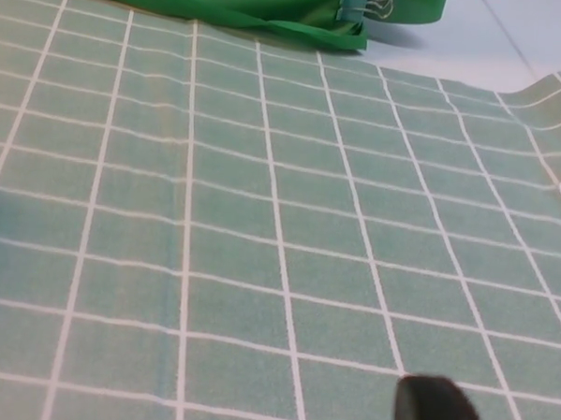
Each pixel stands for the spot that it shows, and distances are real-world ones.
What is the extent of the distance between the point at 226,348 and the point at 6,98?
8.38 inches

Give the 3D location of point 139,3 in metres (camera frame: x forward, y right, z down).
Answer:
(0.623, -0.105, -0.153)

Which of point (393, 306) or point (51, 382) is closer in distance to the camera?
point (51, 382)

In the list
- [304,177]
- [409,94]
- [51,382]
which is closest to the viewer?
[51,382]

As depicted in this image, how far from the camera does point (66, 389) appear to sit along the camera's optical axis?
0.314m

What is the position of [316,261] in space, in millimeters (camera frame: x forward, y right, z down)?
(427, 18, 26)

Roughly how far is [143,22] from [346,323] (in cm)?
30.9

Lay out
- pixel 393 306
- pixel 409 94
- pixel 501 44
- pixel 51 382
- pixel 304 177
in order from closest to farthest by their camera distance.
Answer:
1. pixel 51 382
2. pixel 393 306
3. pixel 304 177
4. pixel 409 94
5. pixel 501 44

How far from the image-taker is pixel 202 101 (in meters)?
0.533

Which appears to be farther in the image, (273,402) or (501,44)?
(501,44)

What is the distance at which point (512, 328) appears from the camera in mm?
425

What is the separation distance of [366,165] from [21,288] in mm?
244

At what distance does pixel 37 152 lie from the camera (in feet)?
1.436

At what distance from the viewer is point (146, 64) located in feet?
1.817

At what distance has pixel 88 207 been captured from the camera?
0.410 metres

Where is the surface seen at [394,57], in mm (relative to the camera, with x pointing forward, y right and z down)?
(682, 90, -121)

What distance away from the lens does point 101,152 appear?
0.454m

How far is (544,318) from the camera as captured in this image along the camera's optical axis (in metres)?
0.440

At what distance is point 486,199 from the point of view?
0.527m

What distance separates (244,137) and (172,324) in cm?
17.7

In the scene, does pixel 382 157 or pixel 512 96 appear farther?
pixel 512 96

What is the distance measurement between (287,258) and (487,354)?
104 mm

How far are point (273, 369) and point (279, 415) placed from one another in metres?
0.025
